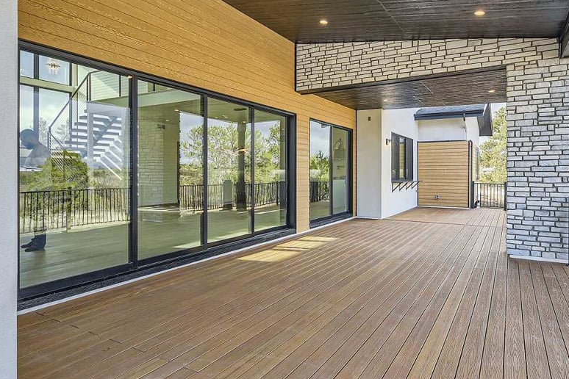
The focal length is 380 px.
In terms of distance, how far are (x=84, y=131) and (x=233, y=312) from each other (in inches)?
88.6

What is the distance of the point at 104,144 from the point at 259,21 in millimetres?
3106

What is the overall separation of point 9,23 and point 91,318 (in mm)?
2379

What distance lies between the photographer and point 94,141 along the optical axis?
12.9 ft

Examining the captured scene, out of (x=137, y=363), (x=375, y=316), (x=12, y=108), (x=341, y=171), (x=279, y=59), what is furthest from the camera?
(x=341, y=171)

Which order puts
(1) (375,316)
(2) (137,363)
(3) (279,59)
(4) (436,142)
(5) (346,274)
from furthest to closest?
(4) (436,142), (3) (279,59), (5) (346,274), (1) (375,316), (2) (137,363)

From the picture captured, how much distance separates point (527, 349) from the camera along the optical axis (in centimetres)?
260

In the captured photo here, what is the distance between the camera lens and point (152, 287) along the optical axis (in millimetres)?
4131

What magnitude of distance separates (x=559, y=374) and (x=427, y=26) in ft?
14.4

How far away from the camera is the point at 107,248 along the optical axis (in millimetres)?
4188

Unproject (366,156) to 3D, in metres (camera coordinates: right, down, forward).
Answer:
(2.14, -0.86, 9.62)

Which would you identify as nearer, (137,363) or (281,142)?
(137,363)

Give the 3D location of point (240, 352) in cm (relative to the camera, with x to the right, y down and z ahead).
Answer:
(-28, 110, 272)

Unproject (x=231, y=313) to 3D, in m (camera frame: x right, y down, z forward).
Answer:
(-0.43, 1.05, 3.40)

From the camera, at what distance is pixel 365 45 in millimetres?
6137

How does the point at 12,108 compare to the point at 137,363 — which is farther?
the point at 137,363

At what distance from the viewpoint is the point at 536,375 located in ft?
7.46

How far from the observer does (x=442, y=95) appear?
7.60 metres

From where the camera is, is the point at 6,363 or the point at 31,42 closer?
the point at 6,363

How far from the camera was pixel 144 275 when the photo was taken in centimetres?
445

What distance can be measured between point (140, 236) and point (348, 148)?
20.5 ft

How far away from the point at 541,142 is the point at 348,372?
4.42 metres

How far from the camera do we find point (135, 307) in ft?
11.8
